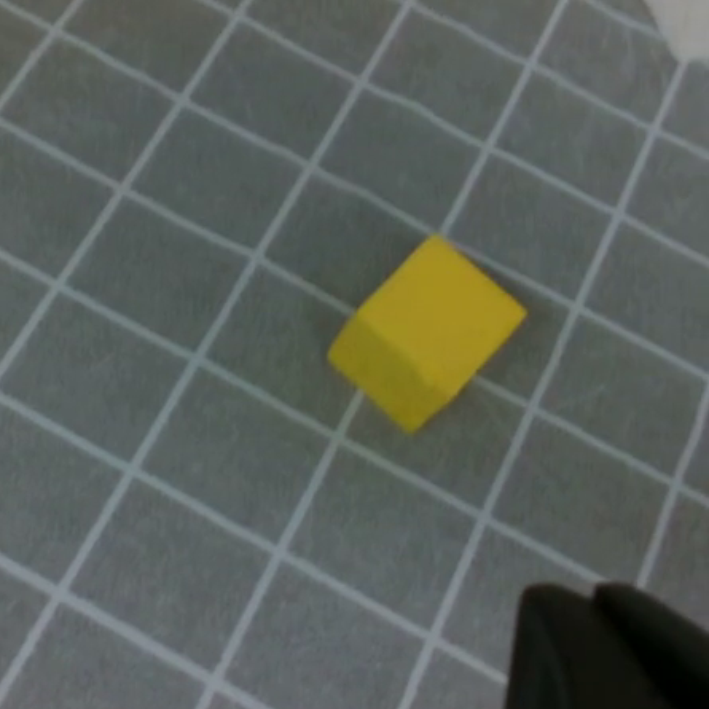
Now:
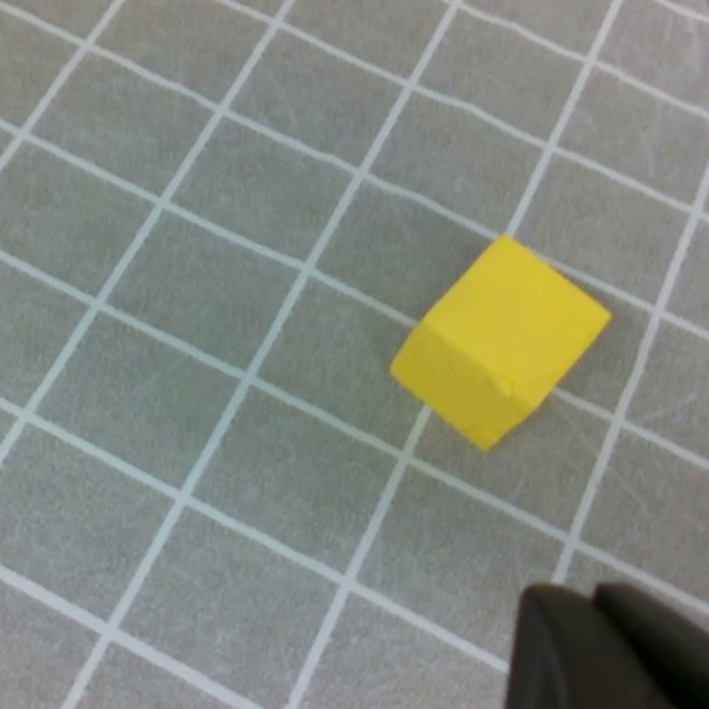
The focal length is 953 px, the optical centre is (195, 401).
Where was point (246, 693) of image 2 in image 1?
[183, 650]
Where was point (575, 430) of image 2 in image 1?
[493, 416]
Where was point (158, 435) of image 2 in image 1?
[111, 412]
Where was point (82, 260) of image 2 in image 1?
[43, 243]
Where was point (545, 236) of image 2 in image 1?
[477, 233]
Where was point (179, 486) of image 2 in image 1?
[128, 460]
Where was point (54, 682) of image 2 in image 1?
[8, 637]
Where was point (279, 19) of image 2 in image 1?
[241, 12]
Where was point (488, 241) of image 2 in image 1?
[424, 236]
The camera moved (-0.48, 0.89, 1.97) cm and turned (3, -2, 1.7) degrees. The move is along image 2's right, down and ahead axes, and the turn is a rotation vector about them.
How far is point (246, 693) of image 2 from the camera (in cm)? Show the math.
Match in image 1: (183, 650)
Lens distortion: small
With the camera's turn undone = (183, 650) rotated by (-3, 2, -1.7) degrees = (225, 704)
Shift in x = 225 - 246 = -21 px
Pixels from centre = 225 - 195 = 30 px
Depth = (focal length * move right - pixels from centre * move ahead) / shift = (953 * (-0.48) - 30 * 1.97) / (-21) = (-457.44 - 59.1) / (-21) = -516.54 / (-21) = 24.6 cm
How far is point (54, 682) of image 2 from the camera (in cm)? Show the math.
Match in image 1: (8, 637)
Lens distortion: small
With the camera's turn undone = (8, 637) rotated by (-3, 2, -1.7) degrees = (48, 694)
Shift in y = 694 - 682 = 12 px
Pixels from centre = 694 - 401 = 293 px
Depth = (focal length * move down - pixels from centre * move ahead) / shift = (953 * 0.89 - 293 * 1.97) / 12 = (848.17 - 577.21) / 12 = 270.96 / 12 = 22.6 cm
